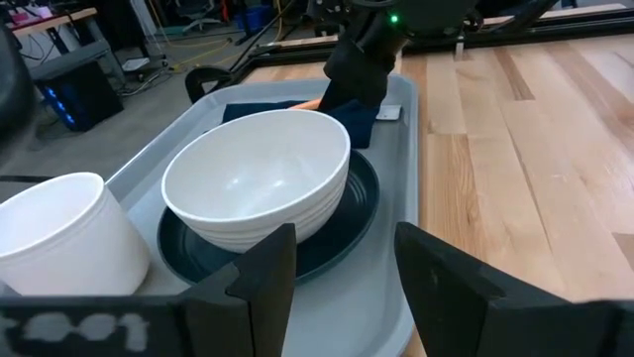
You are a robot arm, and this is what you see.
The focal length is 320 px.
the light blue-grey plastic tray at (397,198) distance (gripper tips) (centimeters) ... 19.7
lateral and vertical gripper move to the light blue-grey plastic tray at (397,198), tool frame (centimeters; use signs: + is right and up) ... 6.2, -6.0
